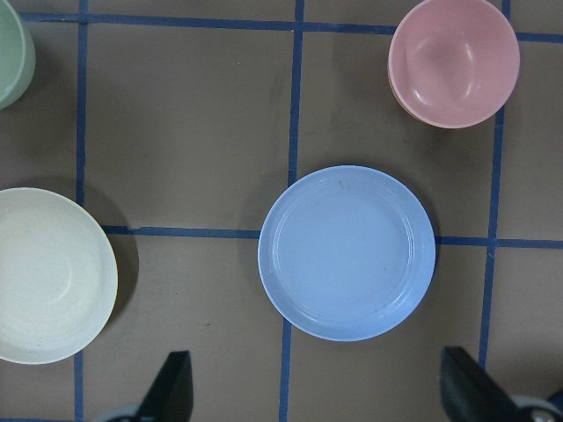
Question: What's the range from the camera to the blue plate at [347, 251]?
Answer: 47.9 cm.

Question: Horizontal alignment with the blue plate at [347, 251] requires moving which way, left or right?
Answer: Right.

